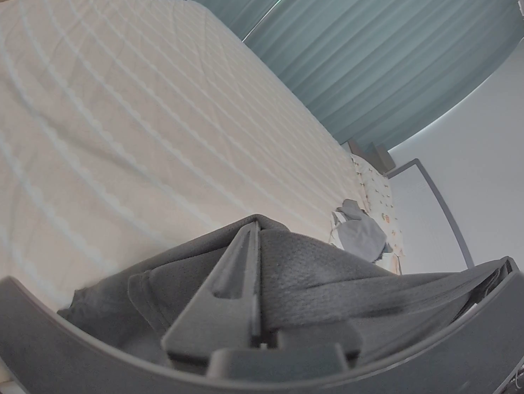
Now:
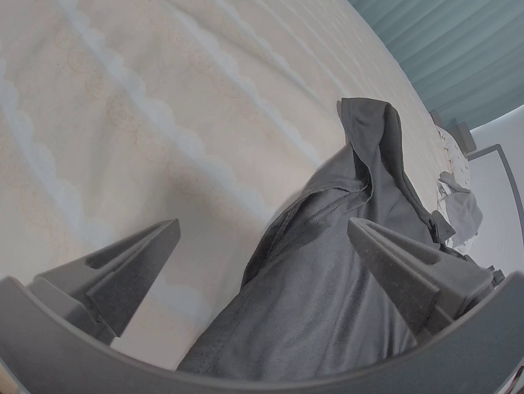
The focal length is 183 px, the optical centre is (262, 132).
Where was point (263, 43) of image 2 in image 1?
[105, 137]
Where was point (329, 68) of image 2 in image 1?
[171, 142]
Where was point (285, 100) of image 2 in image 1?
[111, 179]
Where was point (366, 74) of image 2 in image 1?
[230, 133]
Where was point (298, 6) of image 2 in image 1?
[162, 85]
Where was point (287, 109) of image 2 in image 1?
[110, 186]
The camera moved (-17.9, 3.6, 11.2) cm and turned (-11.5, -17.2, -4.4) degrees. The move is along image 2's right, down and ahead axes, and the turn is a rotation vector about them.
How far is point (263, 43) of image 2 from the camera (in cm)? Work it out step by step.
Match in image 1: (105, 137)
Lens distortion: too large to triangulate
Depth by eye ≈ 19.9 cm
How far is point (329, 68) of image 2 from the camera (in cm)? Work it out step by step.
Match in image 1: (171, 142)
Lens distortion: too large to triangulate
Depth by eye ≈ 27.1 cm
